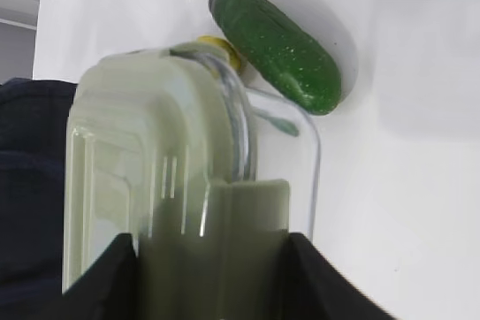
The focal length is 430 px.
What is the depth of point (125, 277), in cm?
9.7
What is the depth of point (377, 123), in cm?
29.4
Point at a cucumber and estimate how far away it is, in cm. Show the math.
Pixel: (285, 55)
Edges: (256, 69), (295, 24)
Apparent size = √((295 - 256)² + (69 - 24)²) = 60 px
Real size ≈ 4.3 cm
Depth = focal length × real size / apparent size = 430 × 4.3 / 60 = 30.8 cm
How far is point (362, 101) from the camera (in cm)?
30.3
